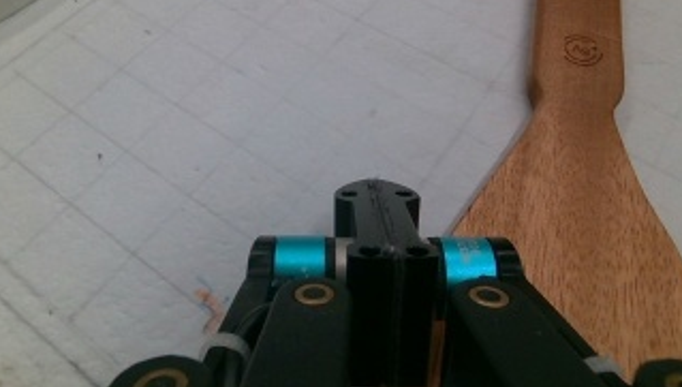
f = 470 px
Tell me the distance from the camera to the spatula at x=580, y=199. I need it in cm. Answer in JSON.
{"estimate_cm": 10.7}

Looking at this photo, what's the depth of point x=206, y=148 (cm)? Answer in JSON.
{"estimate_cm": 12.5}

How far away from the viewer does point x=50, y=296 sit (cm)? Answer in JSON.
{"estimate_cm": 10.5}

Depth reading at point x=663, y=383 (cm)? Answer in JSON.
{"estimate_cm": 5.3}

Along the viewing direction, how far away is point x=11, y=112 (cm)? Answer in JSON.
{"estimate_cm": 13.0}

What depth does the camera see point x=238, y=214 at (cm)? Answer in JSON.
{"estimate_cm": 11.6}

Compute the norm of the vector from point x=11, y=112 to point x=238, y=214. I need it in cm. Answer in JSON.
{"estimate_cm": 7.6}

